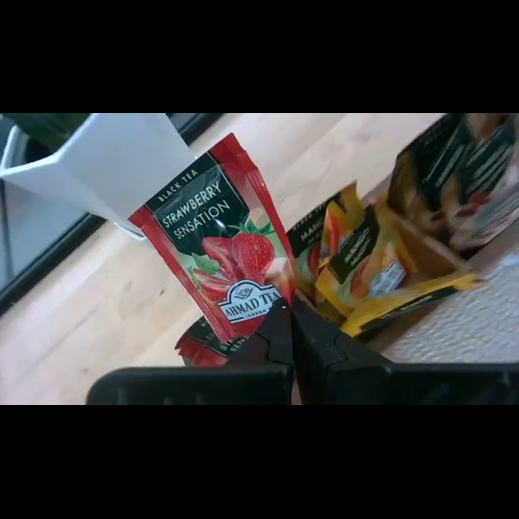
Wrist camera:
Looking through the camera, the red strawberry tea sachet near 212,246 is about 10.7 cm away.
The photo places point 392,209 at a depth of 14.3 cm.
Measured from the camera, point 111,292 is 30.4 cm away.
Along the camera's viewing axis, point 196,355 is 14.5 cm out.
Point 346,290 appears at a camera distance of 14.5 cm.
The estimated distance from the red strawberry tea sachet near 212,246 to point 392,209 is 10.1 cm.
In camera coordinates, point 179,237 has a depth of 10.9 cm.
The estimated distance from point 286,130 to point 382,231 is 21.9 cm.
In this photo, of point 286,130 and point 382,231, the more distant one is point 286,130.
